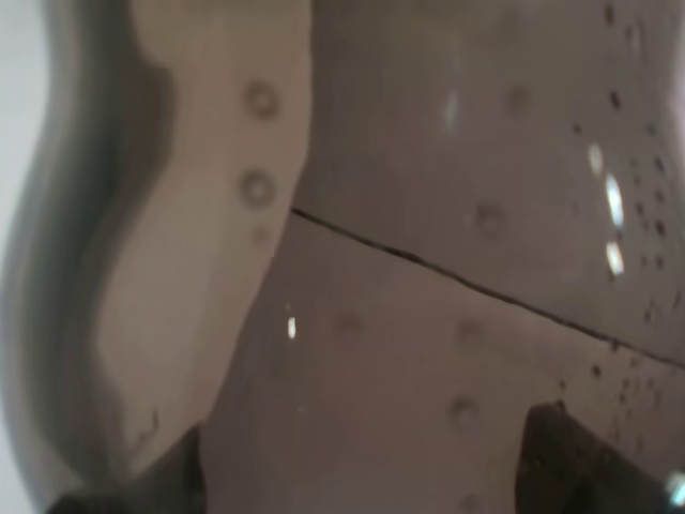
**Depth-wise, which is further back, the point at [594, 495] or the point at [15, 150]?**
The point at [15, 150].

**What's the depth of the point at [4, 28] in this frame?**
23.8 cm.

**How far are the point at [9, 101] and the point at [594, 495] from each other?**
25.3 cm.

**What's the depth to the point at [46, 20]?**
25.3 cm.

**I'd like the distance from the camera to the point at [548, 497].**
10.3 cm.

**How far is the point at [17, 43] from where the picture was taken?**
24.7 cm.

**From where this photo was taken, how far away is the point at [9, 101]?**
25.8 cm.

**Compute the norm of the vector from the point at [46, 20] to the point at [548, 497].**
24.6 cm.

